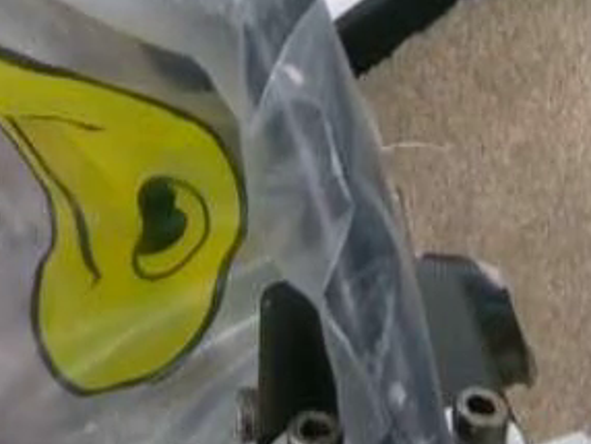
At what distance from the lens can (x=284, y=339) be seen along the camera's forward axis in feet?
0.370

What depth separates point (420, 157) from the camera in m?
0.498

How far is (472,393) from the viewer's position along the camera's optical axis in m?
0.098

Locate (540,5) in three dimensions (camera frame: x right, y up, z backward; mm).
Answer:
(181, 120, -504)

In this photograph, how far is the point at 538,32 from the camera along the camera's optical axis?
49.7cm

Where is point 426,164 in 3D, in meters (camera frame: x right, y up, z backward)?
(0.095, 0.031, -0.493)

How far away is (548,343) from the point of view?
1.366 ft

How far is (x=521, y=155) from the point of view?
18.36 inches

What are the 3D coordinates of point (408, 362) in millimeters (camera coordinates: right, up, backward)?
(15, -15, -92)

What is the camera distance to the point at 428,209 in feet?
1.578

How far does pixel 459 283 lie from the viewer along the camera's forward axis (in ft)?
0.395

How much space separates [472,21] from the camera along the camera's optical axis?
521 millimetres
